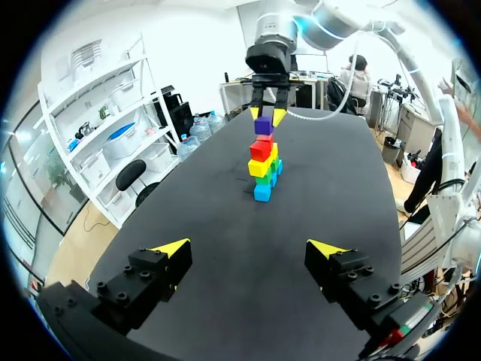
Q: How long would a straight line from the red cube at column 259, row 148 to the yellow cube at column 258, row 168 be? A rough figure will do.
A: 0.04m
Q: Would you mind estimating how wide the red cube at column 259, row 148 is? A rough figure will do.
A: 0.04m
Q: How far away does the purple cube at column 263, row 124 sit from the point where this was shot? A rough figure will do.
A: 0.29m
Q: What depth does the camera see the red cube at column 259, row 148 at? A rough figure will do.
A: 0.30m
